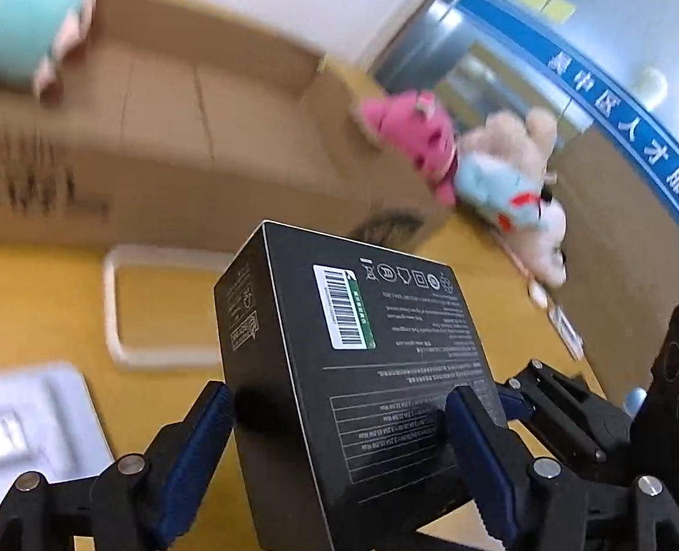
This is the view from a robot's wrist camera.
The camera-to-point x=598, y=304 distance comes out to 649 mm.
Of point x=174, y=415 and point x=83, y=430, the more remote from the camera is point x=174, y=415.
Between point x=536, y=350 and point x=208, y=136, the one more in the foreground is point x=208, y=136.
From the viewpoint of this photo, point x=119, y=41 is 343 mm away.
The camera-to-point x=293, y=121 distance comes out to 466 mm.
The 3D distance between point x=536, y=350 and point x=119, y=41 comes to 698 mm.
